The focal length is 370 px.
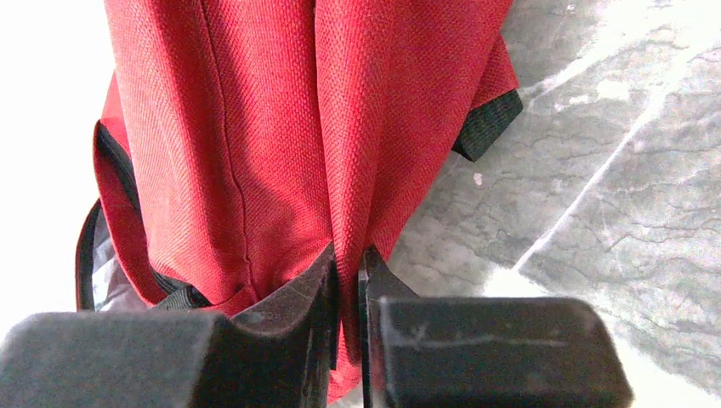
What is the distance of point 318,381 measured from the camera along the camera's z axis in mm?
86

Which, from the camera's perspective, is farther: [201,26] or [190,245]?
[190,245]

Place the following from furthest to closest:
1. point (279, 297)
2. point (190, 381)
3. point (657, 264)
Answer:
point (657, 264), point (279, 297), point (190, 381)

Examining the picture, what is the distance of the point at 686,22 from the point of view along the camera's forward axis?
0.322ft

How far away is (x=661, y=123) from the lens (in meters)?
0.10

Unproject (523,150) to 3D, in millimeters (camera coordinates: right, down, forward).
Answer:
(57, -19, 135)

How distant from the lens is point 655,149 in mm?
107

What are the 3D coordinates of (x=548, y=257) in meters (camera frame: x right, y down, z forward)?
(0.067, 0.020, 0.135)

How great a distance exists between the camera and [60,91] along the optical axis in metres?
0.57

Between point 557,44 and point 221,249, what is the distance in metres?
0.14

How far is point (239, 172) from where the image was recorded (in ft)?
0.46

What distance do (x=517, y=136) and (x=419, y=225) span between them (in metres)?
0.06

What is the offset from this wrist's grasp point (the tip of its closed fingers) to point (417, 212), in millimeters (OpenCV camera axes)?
(30, -14, 25)

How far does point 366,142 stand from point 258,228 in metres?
0.07

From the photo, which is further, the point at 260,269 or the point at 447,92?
the point at 260,269

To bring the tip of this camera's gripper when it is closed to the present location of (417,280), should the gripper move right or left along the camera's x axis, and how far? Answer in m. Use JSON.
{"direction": "right", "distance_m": 0.031}

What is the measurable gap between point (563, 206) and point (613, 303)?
3.6 cm

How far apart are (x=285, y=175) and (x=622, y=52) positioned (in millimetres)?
116

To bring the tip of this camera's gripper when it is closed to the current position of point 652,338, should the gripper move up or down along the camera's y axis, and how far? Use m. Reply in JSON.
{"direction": "down", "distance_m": 0.025}

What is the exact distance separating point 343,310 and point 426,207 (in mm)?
66

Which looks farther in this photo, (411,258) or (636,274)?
(411,258)

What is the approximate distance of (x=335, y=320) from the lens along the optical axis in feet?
0.40

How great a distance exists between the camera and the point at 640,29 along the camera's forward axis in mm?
105

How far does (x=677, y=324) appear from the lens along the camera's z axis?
0.363ft

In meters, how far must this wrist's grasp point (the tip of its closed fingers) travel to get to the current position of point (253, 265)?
0.05

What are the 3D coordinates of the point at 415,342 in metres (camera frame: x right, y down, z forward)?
(0.004, 0.013, 0.033)

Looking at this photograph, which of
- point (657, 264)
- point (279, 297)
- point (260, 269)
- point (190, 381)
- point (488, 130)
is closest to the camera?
point (190, 381)
